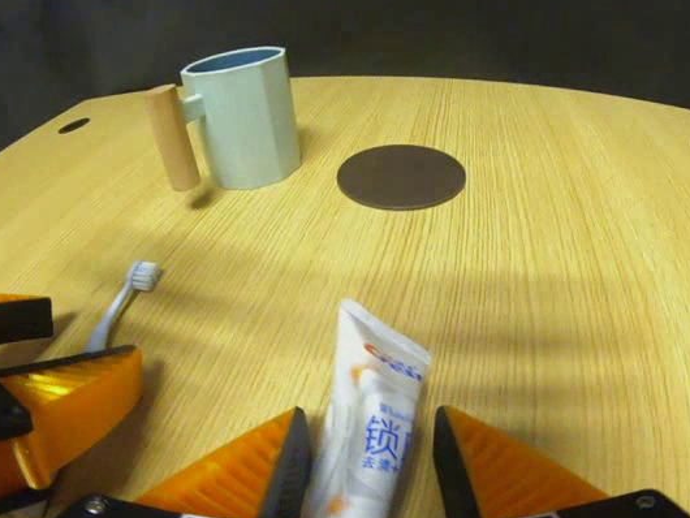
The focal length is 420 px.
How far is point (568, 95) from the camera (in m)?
0.403
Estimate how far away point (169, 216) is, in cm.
27.1
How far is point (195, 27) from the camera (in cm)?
46.9
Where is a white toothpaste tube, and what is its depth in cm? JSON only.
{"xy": [382, 363], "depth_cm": 14.9}
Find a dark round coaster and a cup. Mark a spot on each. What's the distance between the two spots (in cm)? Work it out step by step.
Dark round coaster: at (393, 175), depth: about 28.7 cm
Cup: at (237, 83), depth: about 23.4 cm
Offset across the image: about 11.5 cm
Depth offset = 28.7 - 23.4 = 5.3 cm
Straight-line distance = sqrt(offset across the image^2 + depth offset^2) = sqrt(11.5^2 + 5.3^2) = 12.7 cm
